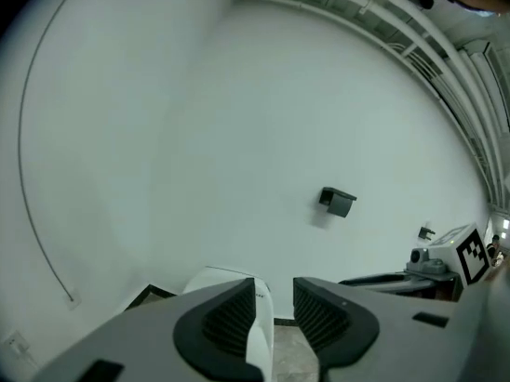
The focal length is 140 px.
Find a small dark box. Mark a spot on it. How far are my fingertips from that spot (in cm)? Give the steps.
Where the fingertips would meet: at (284, 275), depth ~ 11.0 cm
Small dark box: at (338, 201), depth ~ 71.2 cm
Forward = object depth - fingertip depth = 71.2 - 11.0 = 60.2 cm
Right of the fingertips ~ 33.0 cm
Down from the fingertips ~ -10.9 cm
Distance = sqrt(forward**2 + right**2 + down**2) = sqrt(60.2**2 + 33.0**2 + (-10.9)**2) = 69.5 cm
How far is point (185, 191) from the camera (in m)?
0.729
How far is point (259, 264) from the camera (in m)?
0.846
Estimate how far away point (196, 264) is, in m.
0.814
